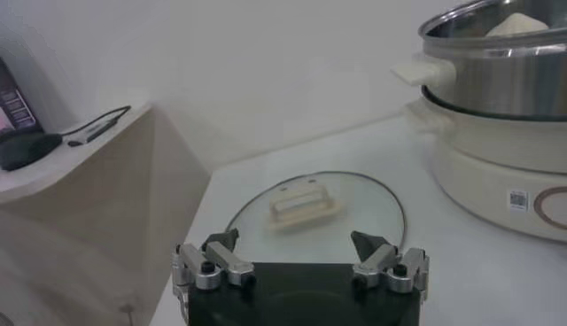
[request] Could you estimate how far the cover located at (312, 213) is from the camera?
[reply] about 41.4 centimetres
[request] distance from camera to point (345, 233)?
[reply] about 41.0 centimetres
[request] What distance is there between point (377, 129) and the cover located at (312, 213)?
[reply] about 30.9 centimetres
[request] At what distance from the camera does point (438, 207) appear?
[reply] about 39.7 centimetres
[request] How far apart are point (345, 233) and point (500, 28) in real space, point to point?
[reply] about 33.3 centimetres
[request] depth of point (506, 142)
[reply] about 27.7 centimetres
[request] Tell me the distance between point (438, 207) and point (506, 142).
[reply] about 14.5 centimetres
